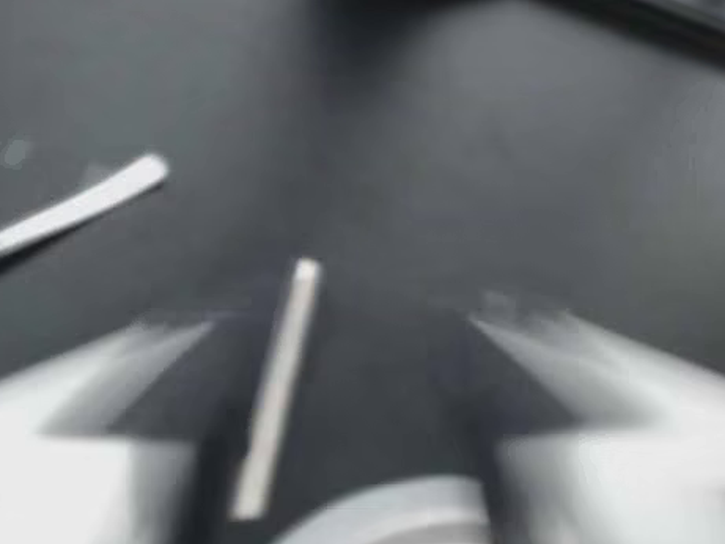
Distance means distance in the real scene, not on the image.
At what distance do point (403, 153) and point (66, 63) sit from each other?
0.195 meters

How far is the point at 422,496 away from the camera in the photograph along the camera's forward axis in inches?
17.08

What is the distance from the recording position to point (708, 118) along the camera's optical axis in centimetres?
70.1

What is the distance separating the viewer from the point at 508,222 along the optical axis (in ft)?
1.881

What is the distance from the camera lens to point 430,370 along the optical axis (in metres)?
0.491

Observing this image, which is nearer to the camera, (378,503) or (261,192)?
(378,503)

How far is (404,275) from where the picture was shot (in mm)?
525

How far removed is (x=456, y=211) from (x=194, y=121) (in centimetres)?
15.4

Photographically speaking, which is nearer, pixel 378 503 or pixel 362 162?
pixel 378 503

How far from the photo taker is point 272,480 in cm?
43.0

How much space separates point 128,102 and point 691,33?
0.444 meters

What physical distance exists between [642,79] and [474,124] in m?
0.161

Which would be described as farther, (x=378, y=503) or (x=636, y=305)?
(x=636, y=305)

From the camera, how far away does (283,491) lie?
42.8 cm

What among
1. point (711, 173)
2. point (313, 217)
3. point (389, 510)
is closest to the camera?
point (389, 510)

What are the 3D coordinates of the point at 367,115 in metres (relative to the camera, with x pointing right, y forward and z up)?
(0.003, 0.595, 0.093)

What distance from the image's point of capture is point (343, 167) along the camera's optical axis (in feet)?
1.844

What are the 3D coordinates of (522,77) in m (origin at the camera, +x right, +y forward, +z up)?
(0.106, 0.665, 0.129)

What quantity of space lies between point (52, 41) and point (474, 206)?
254mm

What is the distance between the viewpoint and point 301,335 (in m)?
0.482

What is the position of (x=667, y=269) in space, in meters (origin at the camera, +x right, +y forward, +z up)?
(0.178, 0.588, 0.001)

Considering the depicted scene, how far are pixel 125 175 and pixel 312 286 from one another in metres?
0.112

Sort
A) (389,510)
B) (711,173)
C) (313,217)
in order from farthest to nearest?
(711,173)
(313,217)
(389,510)
